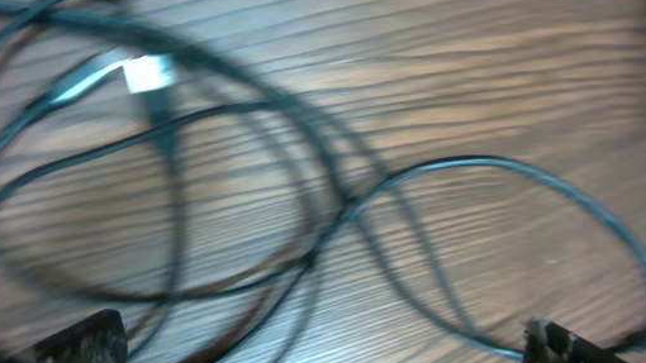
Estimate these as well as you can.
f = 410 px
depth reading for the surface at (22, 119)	16 cm
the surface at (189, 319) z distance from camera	19 cm
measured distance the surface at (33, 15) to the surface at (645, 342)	41 cm
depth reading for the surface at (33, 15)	16 cm
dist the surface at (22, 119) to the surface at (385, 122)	16 cm
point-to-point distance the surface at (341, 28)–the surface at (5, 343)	20 cm
